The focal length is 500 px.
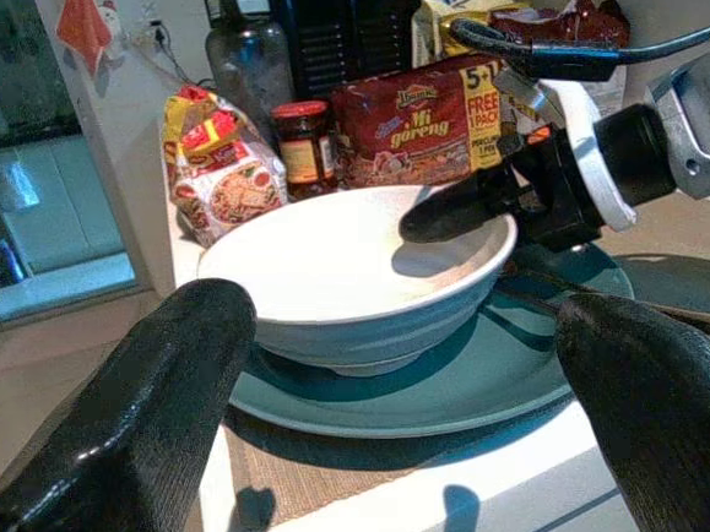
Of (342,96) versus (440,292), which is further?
(342,96)

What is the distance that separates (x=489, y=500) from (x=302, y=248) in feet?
0.608

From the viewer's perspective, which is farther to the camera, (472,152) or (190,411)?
(472,152)

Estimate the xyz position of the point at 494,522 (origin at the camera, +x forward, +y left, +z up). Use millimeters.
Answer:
(187, -53, -97)

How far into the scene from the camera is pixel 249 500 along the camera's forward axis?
192 millimetres

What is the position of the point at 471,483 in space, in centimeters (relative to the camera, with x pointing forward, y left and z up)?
(18.5, -4.3, -8.1)

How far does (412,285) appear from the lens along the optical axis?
0.300m

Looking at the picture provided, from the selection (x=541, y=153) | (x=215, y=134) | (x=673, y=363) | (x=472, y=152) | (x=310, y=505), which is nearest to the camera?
(x=673, y=363)

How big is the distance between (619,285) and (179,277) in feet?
1.123

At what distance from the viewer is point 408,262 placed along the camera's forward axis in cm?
30.7

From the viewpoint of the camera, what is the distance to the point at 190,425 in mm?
75

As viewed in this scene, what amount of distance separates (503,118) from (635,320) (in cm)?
52.8

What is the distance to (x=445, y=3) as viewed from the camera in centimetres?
71.1

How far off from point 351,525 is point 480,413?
0.063m

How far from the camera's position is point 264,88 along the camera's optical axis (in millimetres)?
557

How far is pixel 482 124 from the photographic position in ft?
1.777

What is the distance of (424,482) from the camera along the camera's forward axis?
7.39 inches

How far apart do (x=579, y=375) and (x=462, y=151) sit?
47.8 centimetres

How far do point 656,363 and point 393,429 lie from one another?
0.407 ft

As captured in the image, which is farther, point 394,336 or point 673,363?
point 394,336

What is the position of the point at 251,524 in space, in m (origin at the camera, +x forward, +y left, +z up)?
(0.183, 0.038, -0.094)

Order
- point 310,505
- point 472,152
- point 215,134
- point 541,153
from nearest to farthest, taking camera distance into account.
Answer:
point 310,505 → point 541,153 → point 215,134 → point 472,152

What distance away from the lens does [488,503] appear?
0.181 meters
